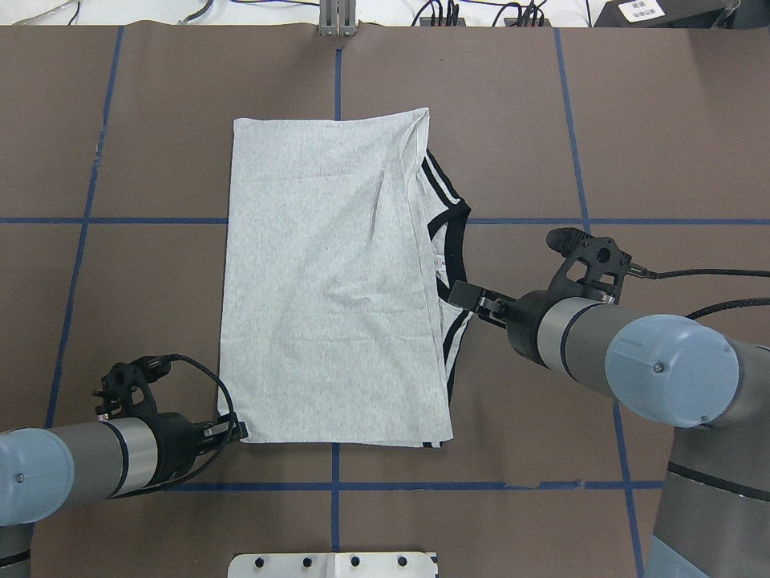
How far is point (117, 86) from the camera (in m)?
0.985
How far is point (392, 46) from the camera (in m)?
1.027
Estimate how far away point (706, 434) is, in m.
0.445
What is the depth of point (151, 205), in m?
0.903
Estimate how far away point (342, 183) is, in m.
0.911
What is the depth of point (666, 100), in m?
0.986
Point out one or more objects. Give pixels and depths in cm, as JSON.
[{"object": "grey cartoon print t-shirt", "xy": [340, 329], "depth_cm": 82.7}, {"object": "aluminium frame post", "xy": [336, 18], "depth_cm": 99.2}]
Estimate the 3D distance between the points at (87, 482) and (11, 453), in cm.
7.2
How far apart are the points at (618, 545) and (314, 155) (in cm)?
71.7
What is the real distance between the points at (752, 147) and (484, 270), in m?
0.532
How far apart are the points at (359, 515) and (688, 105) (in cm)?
88.3
